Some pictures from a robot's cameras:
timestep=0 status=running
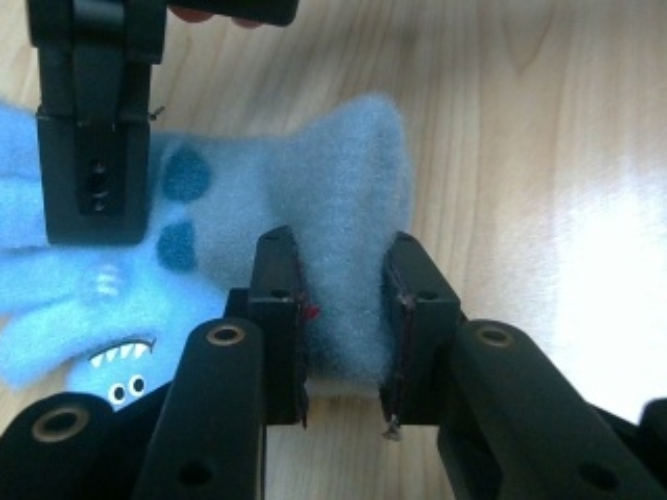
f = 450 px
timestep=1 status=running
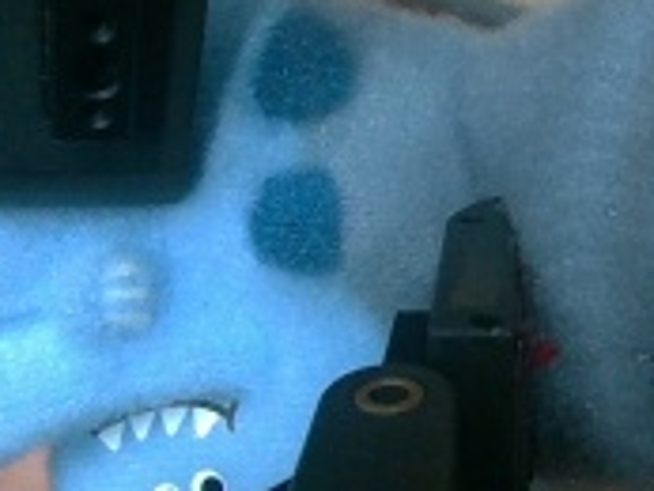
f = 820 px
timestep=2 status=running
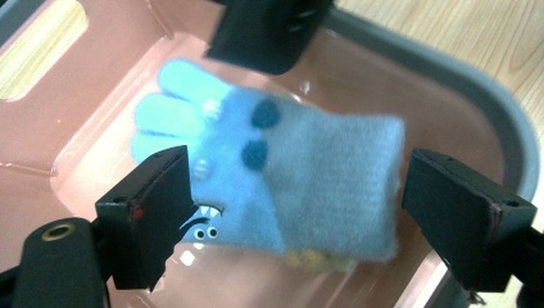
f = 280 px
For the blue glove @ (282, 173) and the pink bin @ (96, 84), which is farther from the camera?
The pink bin
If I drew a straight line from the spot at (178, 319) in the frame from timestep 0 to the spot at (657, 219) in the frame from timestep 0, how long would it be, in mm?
Roughly 124 millimetres
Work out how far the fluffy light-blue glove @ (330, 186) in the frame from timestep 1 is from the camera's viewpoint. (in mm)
Roughly 100 millimetres
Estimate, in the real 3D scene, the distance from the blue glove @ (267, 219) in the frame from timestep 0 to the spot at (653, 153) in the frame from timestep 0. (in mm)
Roughly 108 millimetres
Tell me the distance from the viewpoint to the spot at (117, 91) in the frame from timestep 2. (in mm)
Roughly 239 millimetres
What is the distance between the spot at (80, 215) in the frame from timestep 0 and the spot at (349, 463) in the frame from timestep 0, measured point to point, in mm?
Roughly 89 millimetres
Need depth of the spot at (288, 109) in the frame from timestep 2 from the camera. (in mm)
Roughly 128 millimetres
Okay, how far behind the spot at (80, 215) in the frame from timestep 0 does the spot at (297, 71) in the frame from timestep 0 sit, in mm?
Roughly 69 millimetres
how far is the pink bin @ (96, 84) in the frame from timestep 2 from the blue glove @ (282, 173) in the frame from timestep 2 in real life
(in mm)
Roughly 192 millimetres
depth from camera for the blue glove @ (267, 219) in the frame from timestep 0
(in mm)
Roughly 98 millimetres
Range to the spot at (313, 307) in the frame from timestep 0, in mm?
Roughly 85 millimetres
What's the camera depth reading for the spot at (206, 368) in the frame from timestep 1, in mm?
Roughly 122 millimetres
